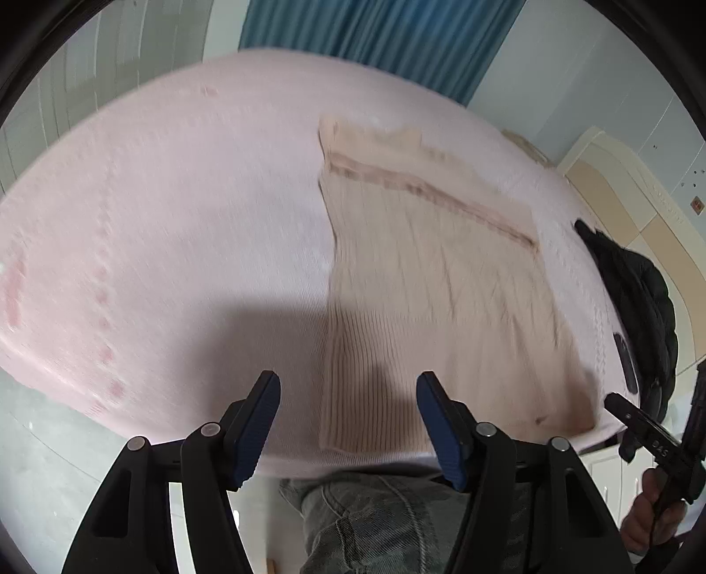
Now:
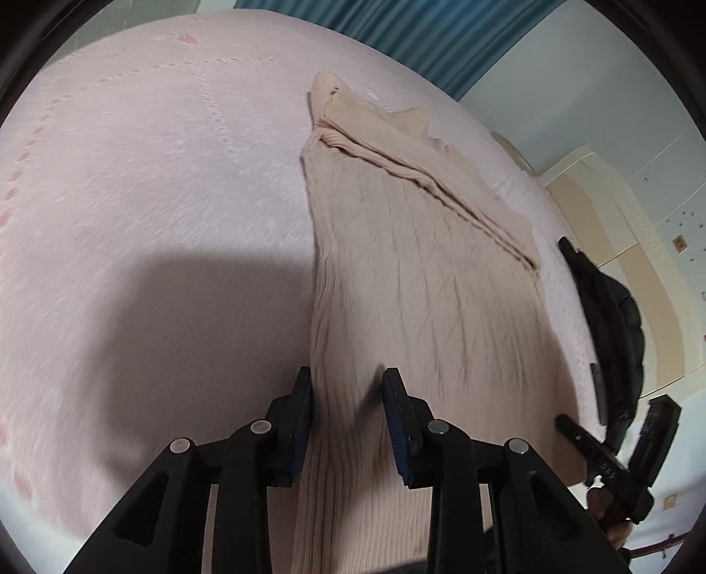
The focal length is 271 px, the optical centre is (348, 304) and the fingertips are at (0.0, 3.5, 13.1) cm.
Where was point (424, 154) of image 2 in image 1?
[415, 165]
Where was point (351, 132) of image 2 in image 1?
[352, 156]
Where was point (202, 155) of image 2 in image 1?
[243, 190]
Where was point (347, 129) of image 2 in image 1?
[349, 154]
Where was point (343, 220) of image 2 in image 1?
[354, 227]
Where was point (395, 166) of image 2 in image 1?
[391, 176]
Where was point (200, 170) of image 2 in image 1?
[244, 202]
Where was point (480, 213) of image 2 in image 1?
[472, 203]
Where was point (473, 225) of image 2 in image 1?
[464, 215]
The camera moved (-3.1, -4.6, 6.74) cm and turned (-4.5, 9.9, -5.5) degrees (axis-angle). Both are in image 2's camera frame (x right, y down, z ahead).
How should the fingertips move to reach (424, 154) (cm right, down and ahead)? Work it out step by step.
Match in image 1: (415, 165)
Lens distortion: noticeable, but triangulation still works here
Without the rotation = (415, 165) rotated by (4.5, -9.9, 5.5) degrees = (383, 147)
Parallax in x = 383 - 424 = -41 px
Pixels from centre = 383 - 348 = 35 px
Depth = (focal length * move right - pixels from centre * move ahead) / parallax = (271 * (-3.1) - 35 * 6.74) / (-41) = (-840.1 - 235.9) / (-41) = -1076 / (-41) = 26.2 cm
Right of the camera ≈ 8.5 cm
Down from the camera ≈ -16.8 cm
From the fingertips = (right, down, depth) - fingertips = (8.5, -16.8, 26.2) - (0.0, 3.5, 13.1) = (8.5, -20.3, 13.1) cm
If I closed now, would that point be between the fingertips? no
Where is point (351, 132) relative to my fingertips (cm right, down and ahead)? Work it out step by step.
Match in image 1: (352, 156)
Lens distortion: noticeable, but triangulation still works here
Without the rotation = (352, 156) rotated by (4.5, -9.9, 5.5) degrees = (320, 125)
Parallax in x = 320 - 351 = -31 px
Pixels from centre = 320 - 348 = -28 px
Depth = (focal length * move right - pixels from centre * move ahead) / parallax = (271 * (-3.1) - (-28) * 6.74) / (-31) = (-840.1 - (-188.72)) / (-31) = -651.38 / (-31) = 21.0 cm
Right of the camera ≈ 0.2 cm
Down from the camera ≈ -15.6 cm
From the fingertips = (right, down, depth) - fingertips = (0.2, -15.6, 21.0) - (0.0, 3.5, 13.1) = (0.2, -19.1, 7.9) cm
If I closed now, would that point be between the fingertips? no
